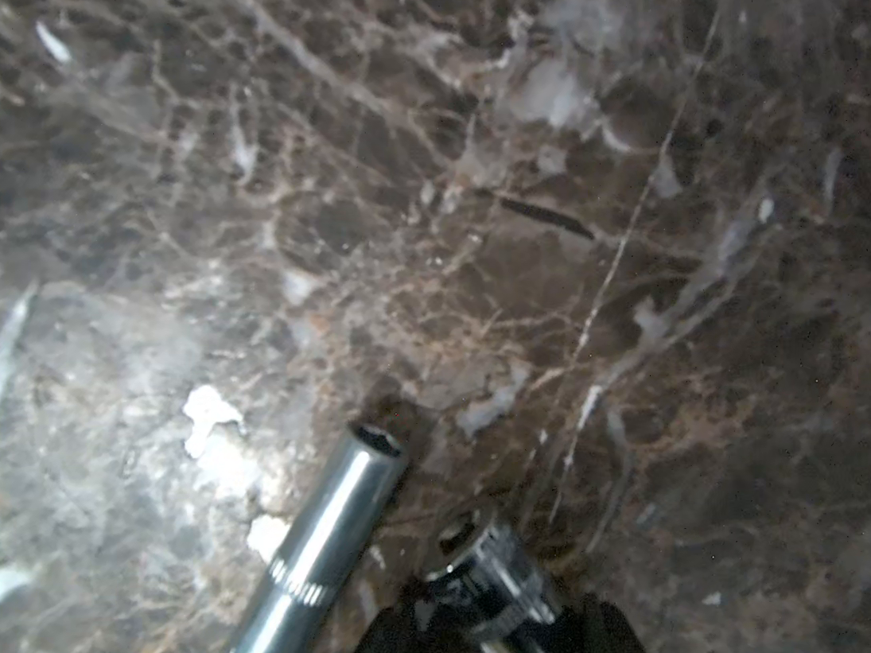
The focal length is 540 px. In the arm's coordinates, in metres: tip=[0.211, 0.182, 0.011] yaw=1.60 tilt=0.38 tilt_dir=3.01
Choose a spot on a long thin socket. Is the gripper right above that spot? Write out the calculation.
Long thin socket: pixel (314, 573)
Going straight down, the gripper lands at: (494, 623)
Gap right in the image ≈ -0.030 m
Gap up in the image ≈ 0.012 m
Image right, in the arm's axes = (cos(yaw), sin(yaw)) = (cos(1.60), sin(1.60)) = (-0.029, 1.000)
Image up, in the arm's axes = (-sin(yaw), cos(yaw)) = (-1.000, -0.029)
Move = gap right * image right + gap up * image up = -0.030 * (-0.029, 1.000) + 0.012 * (-1.000, -0.029) = (-0.011, -0.030) m
Goal = tip + move = (0.211, 0.182) + (-0.011, -0.030) = (0.200, 0.152) m
Length of the move = sqrt((-0.011)^2 + (-0.030)^2) = 0.032 m
Lined up (within 0.02 m)? 0.032 >= 0.02, so no
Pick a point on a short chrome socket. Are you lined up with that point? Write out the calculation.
Short chrome socket: pixel (495, 573)
Going straight down, the gripper lands at: (494, 623)
Gap right in the image ≈ -0.001 m
Gap up in the image ≈ 0.011 m
Image right, in the arm's axes = (cos(yaw), sin(yaw)) = (cos(1.60), sin(1.60)) = (-0.029, 1.000)
Image up, in the arm's axes = (-sin(yaw), cos(yaw)) = (-1.000, -0.029)
Move = gap right * image right + gap up * image up = -0.001 * (-0.029, 1.000) + 0.011 * (-1.000, -0.029) = (-0.011, -0.001) m
Goal = tip + move = (0.211, 0.182) + (-0.011, -0.001) = (0.200, 0.181) m
Length of the move = sqrt((-0.011)^2 + (-0.001)^2) = 0.011 m
Lined up (within 0.02 m)? 0.011 < 0.02, so yes
